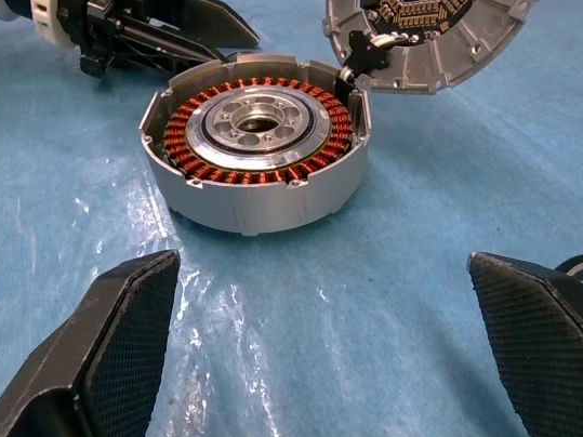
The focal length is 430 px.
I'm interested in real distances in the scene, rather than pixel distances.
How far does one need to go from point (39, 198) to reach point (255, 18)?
20.5 cm

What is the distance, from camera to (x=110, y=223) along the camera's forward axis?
17.7cm

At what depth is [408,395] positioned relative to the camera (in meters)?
0.129

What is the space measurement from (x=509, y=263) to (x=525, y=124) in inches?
6.33

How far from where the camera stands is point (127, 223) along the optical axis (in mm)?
177

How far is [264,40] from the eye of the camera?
0.286 m

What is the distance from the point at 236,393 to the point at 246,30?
0.723 ft

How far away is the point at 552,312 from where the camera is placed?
73mm

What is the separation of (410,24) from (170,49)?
5.00 inches

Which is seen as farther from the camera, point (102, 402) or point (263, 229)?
point (263, 229)

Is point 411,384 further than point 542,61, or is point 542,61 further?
point 542,61

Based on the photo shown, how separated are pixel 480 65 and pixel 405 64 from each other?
2.8 centimetres

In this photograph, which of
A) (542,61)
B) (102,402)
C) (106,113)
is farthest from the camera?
(542,61)

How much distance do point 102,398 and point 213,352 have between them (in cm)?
7.9

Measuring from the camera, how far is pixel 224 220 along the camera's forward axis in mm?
152

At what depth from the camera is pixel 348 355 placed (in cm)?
13.8

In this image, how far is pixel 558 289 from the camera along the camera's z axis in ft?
0.248

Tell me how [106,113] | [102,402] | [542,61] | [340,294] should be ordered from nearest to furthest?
[102,402] < [340,294] < [106,113] < [542,61]

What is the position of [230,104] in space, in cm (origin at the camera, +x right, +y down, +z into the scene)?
(-2.6, -4.9, 18.2)

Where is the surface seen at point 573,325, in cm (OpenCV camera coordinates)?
(4.5, 1.7, 6.9)

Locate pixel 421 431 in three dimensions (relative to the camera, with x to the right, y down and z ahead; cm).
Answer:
(3.7, 6.1, 12.2)

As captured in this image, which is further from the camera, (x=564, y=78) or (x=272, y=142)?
(x=564, y=78)

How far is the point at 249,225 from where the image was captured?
5.99 inches
